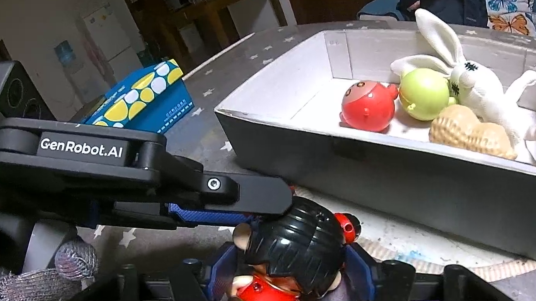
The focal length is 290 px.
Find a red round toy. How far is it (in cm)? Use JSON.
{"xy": [368, 107], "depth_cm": 22.9}
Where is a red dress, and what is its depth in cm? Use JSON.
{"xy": [265, 299], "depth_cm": 11.7}
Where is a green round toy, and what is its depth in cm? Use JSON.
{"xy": [424, 93], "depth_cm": 22.5}
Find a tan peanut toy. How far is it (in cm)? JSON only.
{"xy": [469, 138], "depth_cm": 17.5}
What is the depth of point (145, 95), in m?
0.371
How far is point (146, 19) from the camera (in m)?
3.441
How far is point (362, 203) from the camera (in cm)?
20.4
